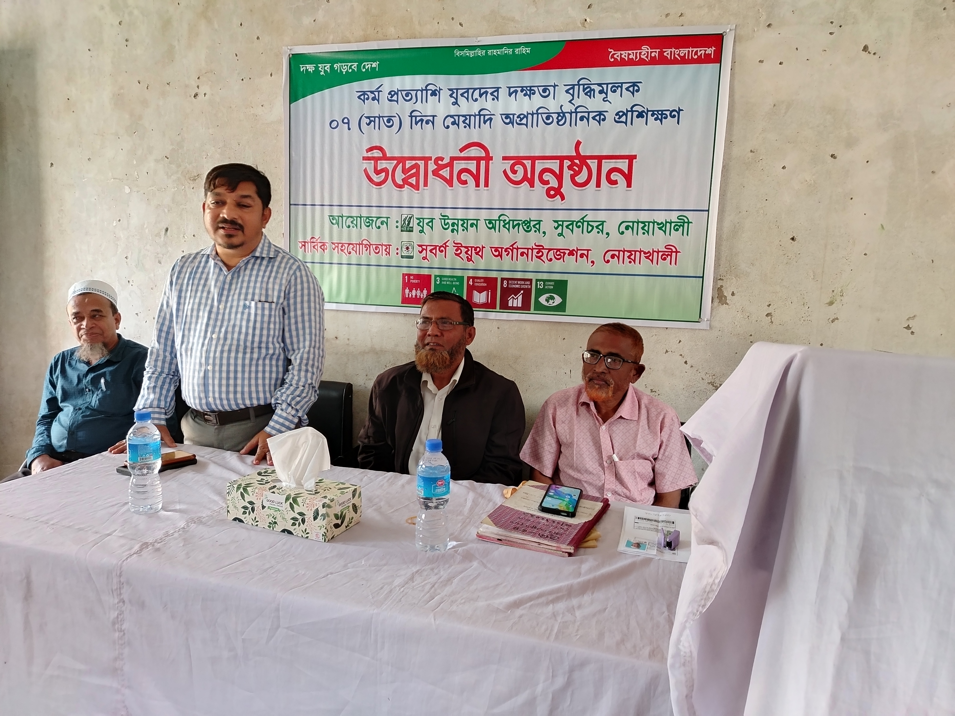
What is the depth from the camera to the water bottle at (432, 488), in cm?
127.0
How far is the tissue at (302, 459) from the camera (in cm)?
134.8
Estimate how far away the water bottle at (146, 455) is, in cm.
140.4
